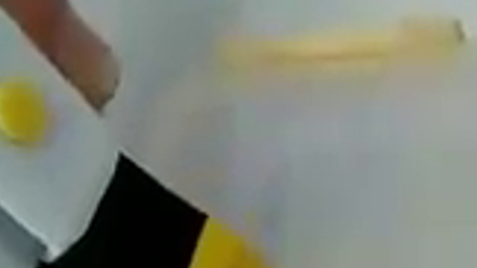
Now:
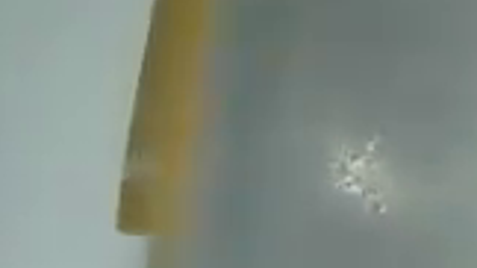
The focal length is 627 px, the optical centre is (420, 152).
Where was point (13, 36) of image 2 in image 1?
out of view
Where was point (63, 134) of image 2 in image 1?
out of view
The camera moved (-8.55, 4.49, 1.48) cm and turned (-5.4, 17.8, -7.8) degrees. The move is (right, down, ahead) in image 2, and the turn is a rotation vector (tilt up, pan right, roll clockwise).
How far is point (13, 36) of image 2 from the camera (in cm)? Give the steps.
Match in image 1: out of view, so can't triangulate
Depth ≈ 16.6 cm
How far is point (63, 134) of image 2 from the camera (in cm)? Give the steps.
Match in image 1: out of view, so can't triangulate
Depth ≈ 16.3 cm
